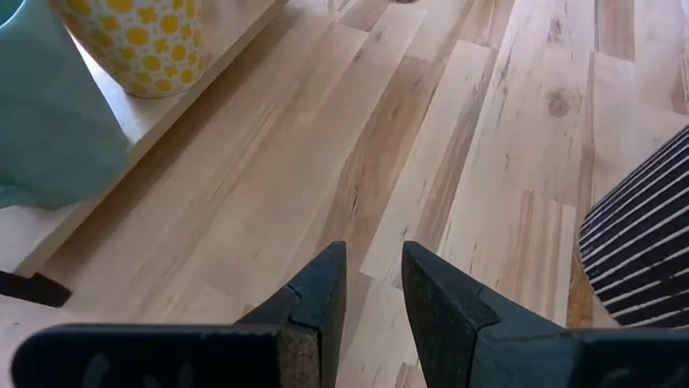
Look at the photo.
Are the fingertips left or right of the teal mug at (44, 119) from this viewpoint? Right.
In the wrist camera image, which vertical direction is the teal mug at (44, 119) from the yellow-dotted mug at (141, 43)? Reply with down or up. Down.
Which way should someone move the yellow-dotted mug at (141, 43) so it appears centred left-to-right in the photo, with the camera unchanged? Right.
Does a forward translation of 3.9 cm carry the gripper's fingertips past the point level with the teal mug at (44, 119)? True or false? False.
